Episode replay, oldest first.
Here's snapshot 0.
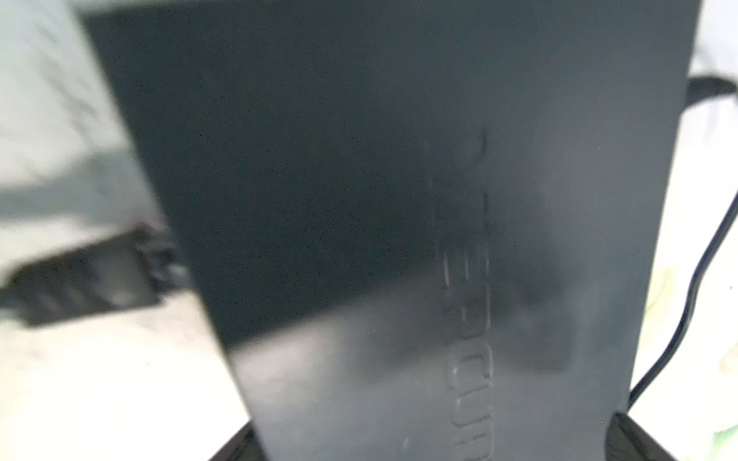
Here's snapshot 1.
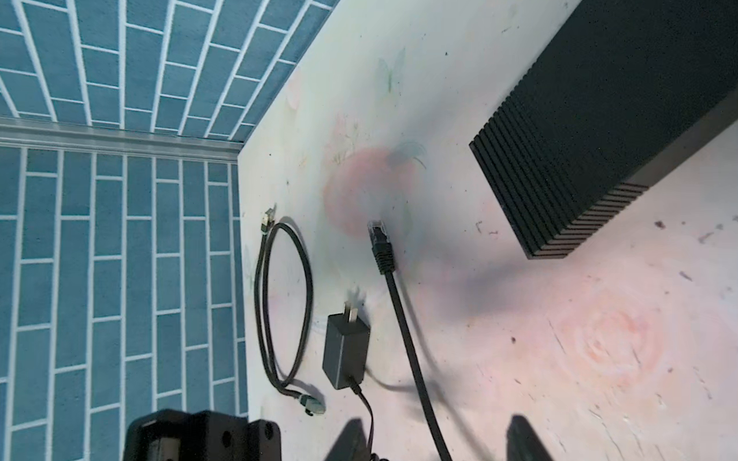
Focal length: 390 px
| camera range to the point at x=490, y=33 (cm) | 22 |
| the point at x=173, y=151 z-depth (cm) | 78 |
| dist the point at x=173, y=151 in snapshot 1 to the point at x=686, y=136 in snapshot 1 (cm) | 82 |
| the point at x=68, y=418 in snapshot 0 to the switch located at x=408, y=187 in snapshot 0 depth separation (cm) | 4 |
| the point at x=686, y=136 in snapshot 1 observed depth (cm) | 11 |
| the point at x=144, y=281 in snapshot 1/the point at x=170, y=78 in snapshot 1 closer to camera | point at x=170, y=78 in snapshot 1 |
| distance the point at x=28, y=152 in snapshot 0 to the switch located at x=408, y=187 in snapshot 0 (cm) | 7 |
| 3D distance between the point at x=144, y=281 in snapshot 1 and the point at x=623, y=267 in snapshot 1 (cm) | 76 |
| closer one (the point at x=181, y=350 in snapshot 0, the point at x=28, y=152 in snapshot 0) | point at x=28, y=152 in snapshot 0 |
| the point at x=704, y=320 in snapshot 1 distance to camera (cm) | 13 |
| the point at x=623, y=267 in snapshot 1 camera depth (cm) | 15 |
